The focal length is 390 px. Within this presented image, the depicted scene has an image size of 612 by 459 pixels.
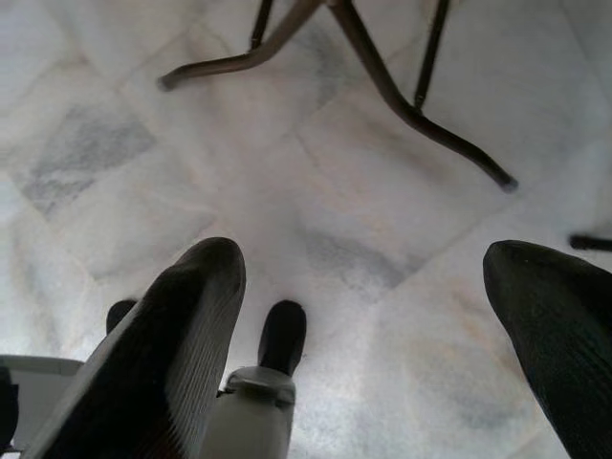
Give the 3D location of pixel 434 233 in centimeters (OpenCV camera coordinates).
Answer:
(21.9, 1.4, 65.9)

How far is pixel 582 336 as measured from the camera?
65mm

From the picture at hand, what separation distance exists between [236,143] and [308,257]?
0.24 metres

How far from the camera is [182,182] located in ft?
2.26

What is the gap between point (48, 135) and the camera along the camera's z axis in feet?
2.35

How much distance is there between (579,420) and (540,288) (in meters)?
0.02

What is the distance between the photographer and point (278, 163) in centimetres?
68.7

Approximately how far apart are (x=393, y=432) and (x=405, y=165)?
0.45 meters

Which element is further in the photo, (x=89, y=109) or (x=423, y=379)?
(x=89, y=109)

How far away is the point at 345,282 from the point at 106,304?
0.42m

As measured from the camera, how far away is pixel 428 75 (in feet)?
1.80

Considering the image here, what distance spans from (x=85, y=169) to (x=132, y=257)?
0.19 meters

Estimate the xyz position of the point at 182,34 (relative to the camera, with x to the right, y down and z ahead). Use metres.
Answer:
(-0.239, -0.366, 0.735)

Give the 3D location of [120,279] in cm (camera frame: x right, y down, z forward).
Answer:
(-32.6, 9.5, 67.5)

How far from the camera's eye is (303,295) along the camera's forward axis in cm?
66.0

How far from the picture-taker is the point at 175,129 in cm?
70.3

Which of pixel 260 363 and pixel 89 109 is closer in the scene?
pixel 260 363

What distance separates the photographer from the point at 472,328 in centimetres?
64.0

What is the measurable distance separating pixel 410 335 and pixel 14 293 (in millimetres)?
700

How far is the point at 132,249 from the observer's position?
680 mm
